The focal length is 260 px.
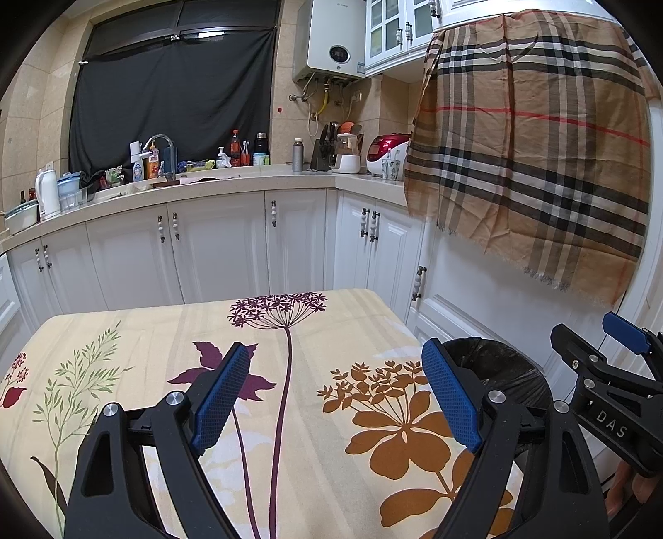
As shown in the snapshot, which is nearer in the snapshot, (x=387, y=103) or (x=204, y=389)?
(x=204, y=389)

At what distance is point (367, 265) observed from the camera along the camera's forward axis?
3.425ft

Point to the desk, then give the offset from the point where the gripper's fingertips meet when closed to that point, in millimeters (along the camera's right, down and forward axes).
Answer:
(232, 331), offset (-152, 45, 219)

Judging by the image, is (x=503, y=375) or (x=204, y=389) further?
(x=503, y=375)

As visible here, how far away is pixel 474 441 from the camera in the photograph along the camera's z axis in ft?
0.190

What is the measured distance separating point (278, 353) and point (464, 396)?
279 mm

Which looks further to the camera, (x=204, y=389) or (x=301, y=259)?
(x=301, y=259)

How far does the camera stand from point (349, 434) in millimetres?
215

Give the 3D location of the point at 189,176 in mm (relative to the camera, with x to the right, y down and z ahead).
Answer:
(-860, -599, 1238)

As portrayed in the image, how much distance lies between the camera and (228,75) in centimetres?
113.2

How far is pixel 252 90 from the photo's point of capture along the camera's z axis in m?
1.244

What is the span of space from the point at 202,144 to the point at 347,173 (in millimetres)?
936

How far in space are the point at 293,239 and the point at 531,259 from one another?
993 mm

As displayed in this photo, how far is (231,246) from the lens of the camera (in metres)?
1.058

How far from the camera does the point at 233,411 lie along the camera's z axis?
22.7 cm

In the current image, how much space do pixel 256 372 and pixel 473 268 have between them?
0.553 metres

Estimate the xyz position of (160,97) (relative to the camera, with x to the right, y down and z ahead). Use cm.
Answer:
(-110.4, -113.9, 100.1)

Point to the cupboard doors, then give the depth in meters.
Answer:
[215,244], 1.022 meters

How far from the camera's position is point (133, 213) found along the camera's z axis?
78.6 cm
